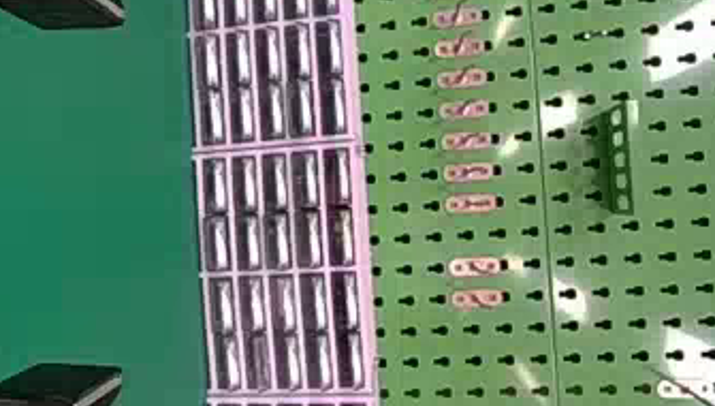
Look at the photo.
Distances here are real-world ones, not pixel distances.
* **Euclidean distance the spot at pixel (436, 169) to the spot at pixel (139, 321):** 47.6 centimetres
* **more distant: the spot at pixel (485, 298) or the spot at pixel (101, 317):** The spot at pixel (485, 298)
* **the spot at pixel (511, 176)/the spot at pixel (139, 321) farther from lens:** The spot at pixel (511, 176)
* **sensor-to-spot at pixel (498, 75) distance:** 73.1 centimetres
* **closer: the spot at pixel (436, 169) or the spot at pixel (133, 375):** The spot at pixel (133, 375)
